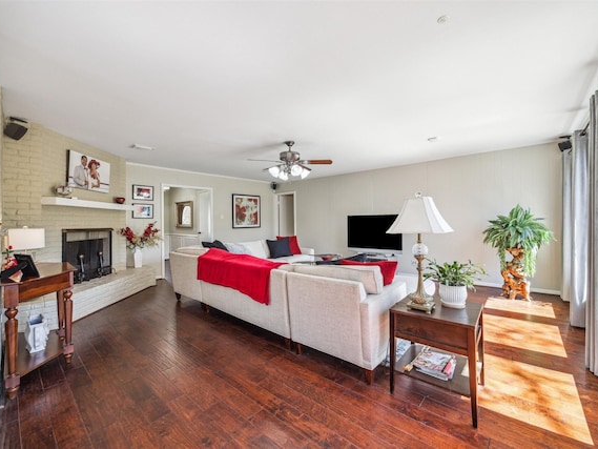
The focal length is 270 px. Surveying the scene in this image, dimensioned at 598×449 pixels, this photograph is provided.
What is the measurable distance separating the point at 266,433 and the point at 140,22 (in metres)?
2.54

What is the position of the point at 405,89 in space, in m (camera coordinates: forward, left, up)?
(2.38, -0.97, 1.22)

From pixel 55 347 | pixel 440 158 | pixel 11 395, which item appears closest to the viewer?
pixel 11 395

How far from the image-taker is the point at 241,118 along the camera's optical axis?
3061 millimetres

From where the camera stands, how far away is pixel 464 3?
1.44 meters

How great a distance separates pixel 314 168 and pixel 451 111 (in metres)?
3.23

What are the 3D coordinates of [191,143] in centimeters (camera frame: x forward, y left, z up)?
(406, 159, 121)

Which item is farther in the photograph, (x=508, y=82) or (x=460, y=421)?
(x=508, y=82)

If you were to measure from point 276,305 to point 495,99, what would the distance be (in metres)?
2.95

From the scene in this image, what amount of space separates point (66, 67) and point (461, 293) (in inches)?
134

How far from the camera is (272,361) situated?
93.3 inches

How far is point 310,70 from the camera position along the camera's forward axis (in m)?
2.10

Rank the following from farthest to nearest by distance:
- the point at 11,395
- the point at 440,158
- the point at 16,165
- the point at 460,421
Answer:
the point at 440,158 > the point at 16,165 > the point at 11,395 > the point at 460,421

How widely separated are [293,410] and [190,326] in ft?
6.22

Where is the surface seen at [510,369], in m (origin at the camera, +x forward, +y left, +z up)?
(2.12, -1.74, -1.19)

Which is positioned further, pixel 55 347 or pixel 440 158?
pixel 440 158

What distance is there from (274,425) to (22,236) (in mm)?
2827

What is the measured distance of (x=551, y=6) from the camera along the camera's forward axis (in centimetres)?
145

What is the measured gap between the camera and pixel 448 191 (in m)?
4.92

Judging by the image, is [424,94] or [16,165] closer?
[424,94]

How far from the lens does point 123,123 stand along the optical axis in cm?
330

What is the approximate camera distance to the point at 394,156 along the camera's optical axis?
4760 millimetres

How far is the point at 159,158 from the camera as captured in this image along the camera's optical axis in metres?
4.98
